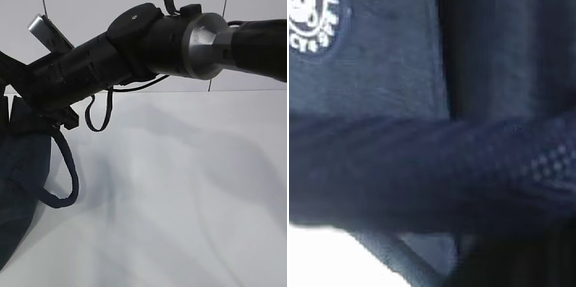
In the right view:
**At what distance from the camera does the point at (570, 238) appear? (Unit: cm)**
9.8

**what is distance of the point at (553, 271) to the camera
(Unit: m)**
0.099

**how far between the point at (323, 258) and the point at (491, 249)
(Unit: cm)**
22.6

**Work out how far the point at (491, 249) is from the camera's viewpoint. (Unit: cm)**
9.5

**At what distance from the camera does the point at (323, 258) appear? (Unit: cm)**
31.3

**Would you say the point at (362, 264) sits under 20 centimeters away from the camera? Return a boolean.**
False

